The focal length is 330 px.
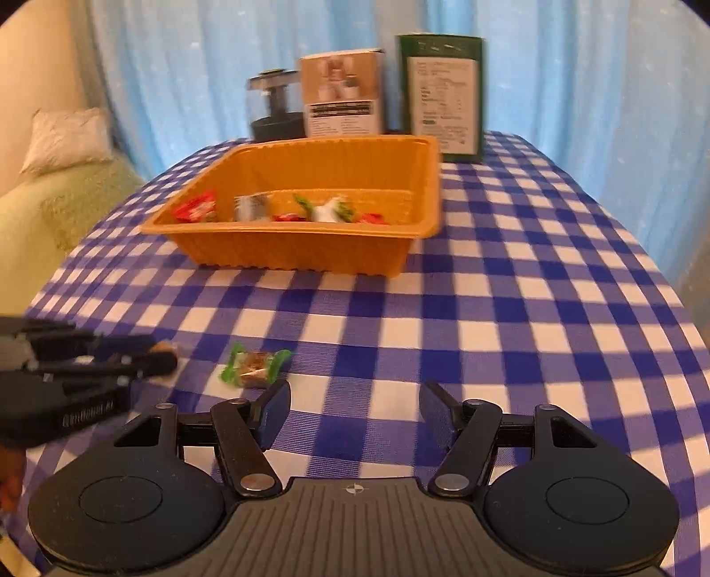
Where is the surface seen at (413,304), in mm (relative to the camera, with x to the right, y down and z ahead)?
(46, -2, 252)

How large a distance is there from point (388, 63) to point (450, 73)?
16.7cm

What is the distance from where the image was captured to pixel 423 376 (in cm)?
20.4

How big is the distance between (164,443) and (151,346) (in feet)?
0.617

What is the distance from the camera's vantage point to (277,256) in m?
0.281

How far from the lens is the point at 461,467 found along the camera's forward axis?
0.061 metres

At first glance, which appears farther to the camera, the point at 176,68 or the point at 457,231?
the point at 176,68

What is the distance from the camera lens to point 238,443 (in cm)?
7.0

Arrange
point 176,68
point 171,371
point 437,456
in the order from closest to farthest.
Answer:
1. point 437,456
2. point 171,371
3. point 176,68

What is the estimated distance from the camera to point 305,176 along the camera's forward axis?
0.404m

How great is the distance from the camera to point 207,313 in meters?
0.266

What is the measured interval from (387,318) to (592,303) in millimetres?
180

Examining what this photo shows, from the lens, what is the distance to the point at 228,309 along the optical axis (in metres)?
0.266

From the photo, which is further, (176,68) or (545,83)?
(176,68)

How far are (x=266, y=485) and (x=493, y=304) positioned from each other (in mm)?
229

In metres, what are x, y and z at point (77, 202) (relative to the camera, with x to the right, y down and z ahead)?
(-1.043, -0.396, 0.875)

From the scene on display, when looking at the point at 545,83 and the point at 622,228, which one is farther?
the point at 545,83

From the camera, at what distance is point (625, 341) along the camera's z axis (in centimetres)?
19.6

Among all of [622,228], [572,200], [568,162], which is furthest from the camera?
[568,162]

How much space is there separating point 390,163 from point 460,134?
15.8 cm

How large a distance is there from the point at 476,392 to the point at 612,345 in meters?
0.126

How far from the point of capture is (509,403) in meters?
0.180

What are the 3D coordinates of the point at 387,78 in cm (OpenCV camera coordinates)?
(5.9, -41.1, 48.9)
